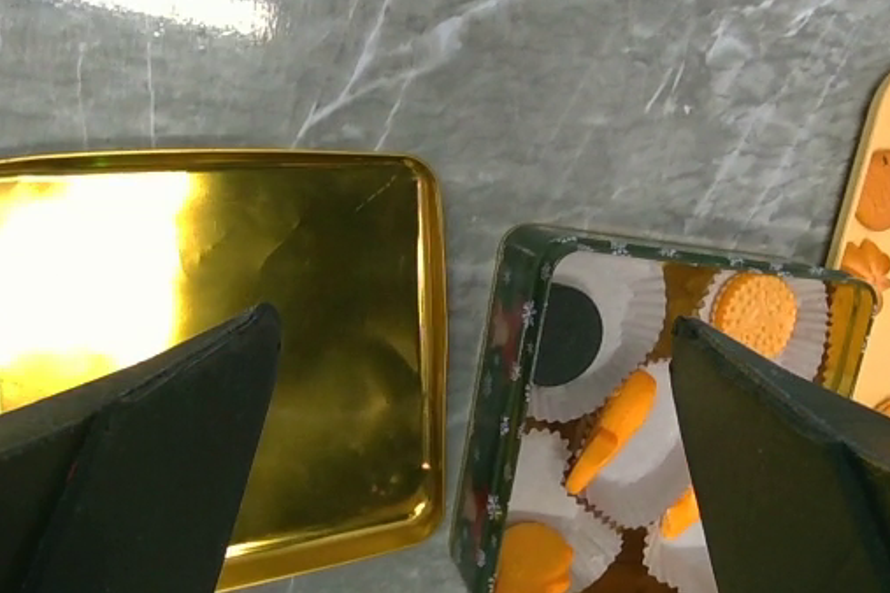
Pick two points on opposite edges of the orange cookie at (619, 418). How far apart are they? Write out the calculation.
Actual size ≈ 6.1 cm
Endpoints: (567, 482), (654, 378)
Apparent size = √((654 − 567)² + (482 − 378)²) = 136 px
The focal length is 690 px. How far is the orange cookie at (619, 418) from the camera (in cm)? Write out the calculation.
Depth = focal length × actual size ÷ apparent size = 690 × 6.1 ÷ 136 = 30.9 cm
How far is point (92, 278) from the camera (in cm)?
25.5
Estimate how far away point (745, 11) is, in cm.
32.8
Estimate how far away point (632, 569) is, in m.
0.333
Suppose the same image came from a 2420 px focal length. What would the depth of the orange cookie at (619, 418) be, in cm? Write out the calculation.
Depth = focal length × actual size ÷ apparent size = 2420 × 6.1 ÷ 136 = 108.5 cm
